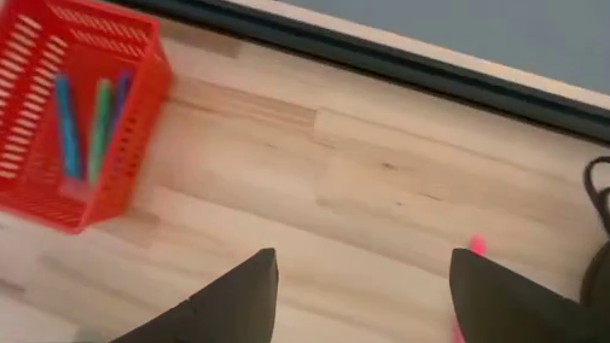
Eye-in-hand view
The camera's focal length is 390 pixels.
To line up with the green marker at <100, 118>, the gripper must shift left.
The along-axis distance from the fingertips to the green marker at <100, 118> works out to 21.2 cm.
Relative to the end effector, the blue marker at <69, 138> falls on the left.
